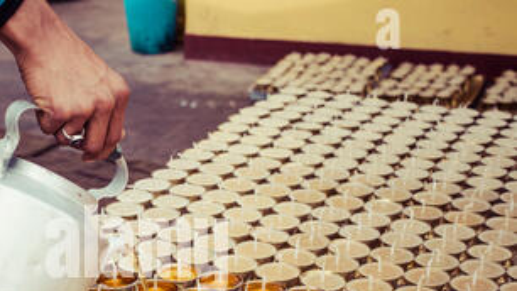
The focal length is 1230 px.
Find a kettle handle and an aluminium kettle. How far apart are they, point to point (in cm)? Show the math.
Kettle handle: pixel (14, 141), depth ~ 118.4 cm
Aluminium kettle: pixel (22, 232), depth ~ 119.8 cm
Difference across the image ~ 8.7 cm
Depth difference = 119.8 - 118.4 = 1.4 cm
Distance = sqrt(difference across the image**2 + depth difference**2) = sqrt(8.7**2 + 1.4**2) = 8.8 cm
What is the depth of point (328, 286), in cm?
160.2
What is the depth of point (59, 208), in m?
1.196
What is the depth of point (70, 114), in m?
1.219
